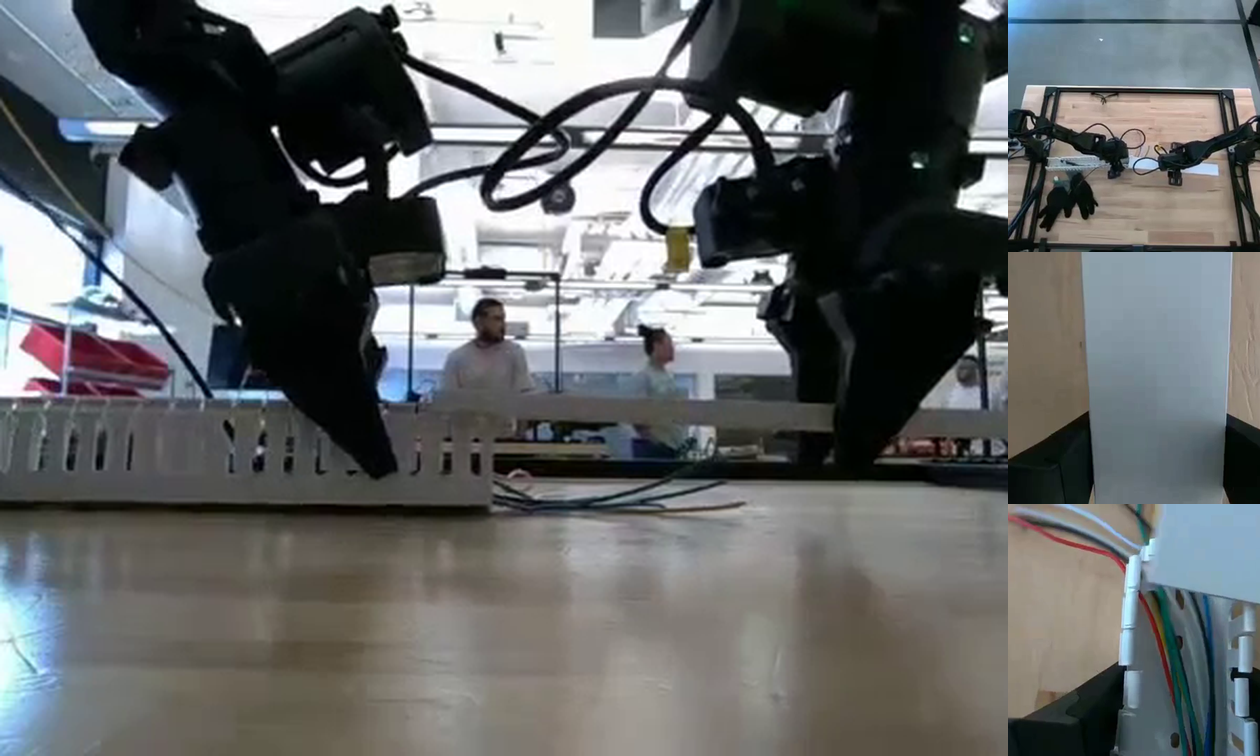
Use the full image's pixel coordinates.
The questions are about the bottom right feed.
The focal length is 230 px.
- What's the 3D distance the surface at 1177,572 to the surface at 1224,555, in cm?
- About 1.8 cm
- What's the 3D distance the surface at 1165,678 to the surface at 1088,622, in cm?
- About 5.1 cm
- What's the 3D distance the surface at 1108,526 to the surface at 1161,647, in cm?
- About 7.9 cm
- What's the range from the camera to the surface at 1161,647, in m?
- About 0.113 m
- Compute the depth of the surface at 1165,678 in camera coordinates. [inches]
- About 4.5 in
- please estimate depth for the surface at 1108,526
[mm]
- About 137 mm
